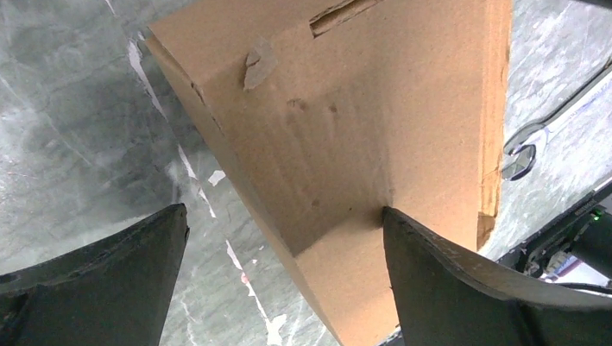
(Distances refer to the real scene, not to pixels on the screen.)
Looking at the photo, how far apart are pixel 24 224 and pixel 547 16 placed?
280 mm

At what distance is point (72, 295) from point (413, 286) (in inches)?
3.43

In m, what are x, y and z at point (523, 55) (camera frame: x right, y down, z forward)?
(0.132, -0.071, 0.226)

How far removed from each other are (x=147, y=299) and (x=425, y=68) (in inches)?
4.36

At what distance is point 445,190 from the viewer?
0.521ft

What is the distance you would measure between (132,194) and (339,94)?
0.090 m

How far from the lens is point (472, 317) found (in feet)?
0.241

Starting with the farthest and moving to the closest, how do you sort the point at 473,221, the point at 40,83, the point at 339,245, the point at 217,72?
the point at 473,221 → the point at 339,245 → the point at 40,83 → the point at 217,72

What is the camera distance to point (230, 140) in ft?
0.313

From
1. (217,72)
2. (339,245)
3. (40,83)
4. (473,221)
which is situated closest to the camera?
(217,72)

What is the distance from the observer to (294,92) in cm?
9.8

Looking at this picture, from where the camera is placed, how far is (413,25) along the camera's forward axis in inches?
4.14

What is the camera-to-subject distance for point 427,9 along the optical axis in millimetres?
105

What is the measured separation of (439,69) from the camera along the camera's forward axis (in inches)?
4.71

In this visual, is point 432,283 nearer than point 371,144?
Yes

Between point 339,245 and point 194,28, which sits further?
point 339,245

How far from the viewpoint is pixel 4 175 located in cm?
11.6

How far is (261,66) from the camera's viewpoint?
0.089 m

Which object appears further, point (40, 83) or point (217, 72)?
point (40, 83)

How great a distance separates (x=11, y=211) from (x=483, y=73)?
6.69 inches

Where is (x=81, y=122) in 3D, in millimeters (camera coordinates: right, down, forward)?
(-74, -17, 120)

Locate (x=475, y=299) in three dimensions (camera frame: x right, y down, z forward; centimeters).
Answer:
(3.3, 2.4, 7.2)

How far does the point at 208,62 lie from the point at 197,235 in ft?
0.336
